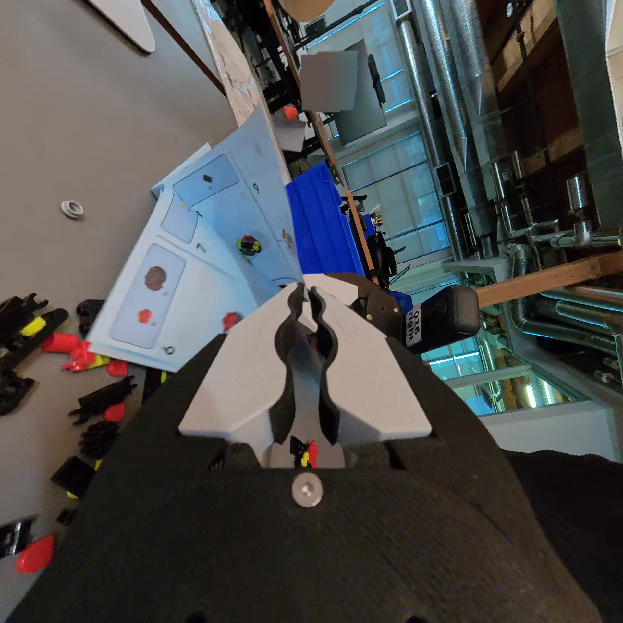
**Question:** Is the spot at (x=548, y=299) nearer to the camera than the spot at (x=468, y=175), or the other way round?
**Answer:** spot at (x=548, y=299)

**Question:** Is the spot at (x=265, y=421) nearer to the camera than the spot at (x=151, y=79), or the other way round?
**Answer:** spot at (x=265, y=421)

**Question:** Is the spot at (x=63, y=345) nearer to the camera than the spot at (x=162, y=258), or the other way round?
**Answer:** spot at (x=63, y=345)

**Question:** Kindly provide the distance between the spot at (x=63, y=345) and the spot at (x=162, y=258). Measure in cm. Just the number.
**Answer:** 7.0

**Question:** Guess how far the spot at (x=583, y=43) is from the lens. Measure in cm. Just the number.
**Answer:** 183.2

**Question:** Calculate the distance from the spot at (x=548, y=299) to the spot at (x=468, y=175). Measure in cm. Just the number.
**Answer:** 257.6

